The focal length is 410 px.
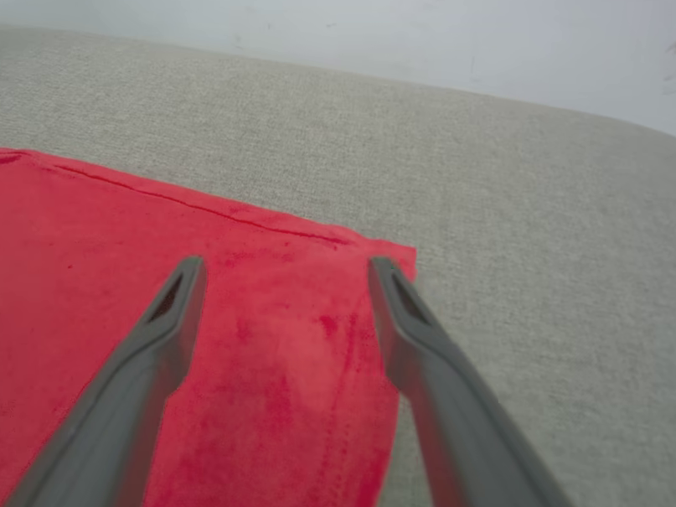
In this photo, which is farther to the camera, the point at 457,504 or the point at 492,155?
the point at 492,155

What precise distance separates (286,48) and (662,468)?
0.488 metres

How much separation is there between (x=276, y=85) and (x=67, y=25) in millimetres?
394

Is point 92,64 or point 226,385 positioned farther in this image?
point 92,64

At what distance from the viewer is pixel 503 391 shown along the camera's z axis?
0.542 feet

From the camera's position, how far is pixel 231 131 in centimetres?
24.0

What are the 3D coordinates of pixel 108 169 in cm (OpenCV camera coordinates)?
(-12.0, -4.4, 19.9)

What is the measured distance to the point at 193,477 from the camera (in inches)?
4.80

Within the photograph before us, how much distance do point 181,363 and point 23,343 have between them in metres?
0.102

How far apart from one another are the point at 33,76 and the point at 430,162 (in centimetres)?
27.7

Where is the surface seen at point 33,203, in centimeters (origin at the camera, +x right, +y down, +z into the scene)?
(-14.7, -2.4, 17.8)

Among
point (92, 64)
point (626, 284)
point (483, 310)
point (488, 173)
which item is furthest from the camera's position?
point (92, 64)

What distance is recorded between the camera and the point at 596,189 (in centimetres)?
26.5

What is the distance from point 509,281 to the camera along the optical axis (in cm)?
20.1

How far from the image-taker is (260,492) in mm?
120

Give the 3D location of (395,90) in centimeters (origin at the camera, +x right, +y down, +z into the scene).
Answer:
(4.3, -12.4, 31.7)

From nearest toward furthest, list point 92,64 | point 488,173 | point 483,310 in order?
point 483,310
point 488,173
point 92,64

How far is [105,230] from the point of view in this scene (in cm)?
17.5

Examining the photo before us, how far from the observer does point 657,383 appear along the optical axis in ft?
0.598

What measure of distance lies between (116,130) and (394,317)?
215 millimetres

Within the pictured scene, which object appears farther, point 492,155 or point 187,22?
point 187,22

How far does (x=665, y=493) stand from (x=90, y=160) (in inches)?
11.26

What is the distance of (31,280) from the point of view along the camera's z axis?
153mm
